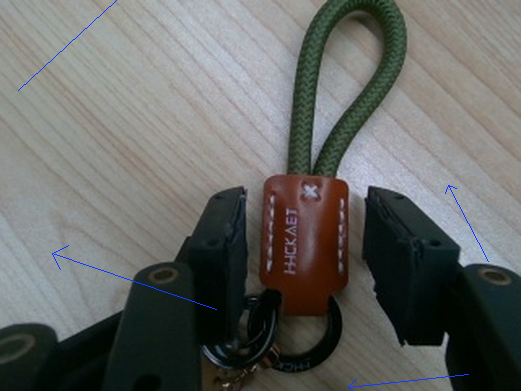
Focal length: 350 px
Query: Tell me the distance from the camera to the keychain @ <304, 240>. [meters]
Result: It's about 0.097 m away.
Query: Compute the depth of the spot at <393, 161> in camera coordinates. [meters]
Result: About 0.112 m from the camera.
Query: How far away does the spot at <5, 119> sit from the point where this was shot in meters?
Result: Roughly 0.119 m from the viewpoint.
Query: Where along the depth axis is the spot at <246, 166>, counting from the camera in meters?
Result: Somewhere near 0.114 m.
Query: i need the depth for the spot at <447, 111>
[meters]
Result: It's 0.113 m away.
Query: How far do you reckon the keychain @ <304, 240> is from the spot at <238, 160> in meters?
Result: About 0.035 m, straight-line.
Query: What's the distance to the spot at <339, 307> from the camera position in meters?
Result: The spot at <339, 307> sits about 0.107 m away.
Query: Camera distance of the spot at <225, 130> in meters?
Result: I'd estimate 0.115 m.
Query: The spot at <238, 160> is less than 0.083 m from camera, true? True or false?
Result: False
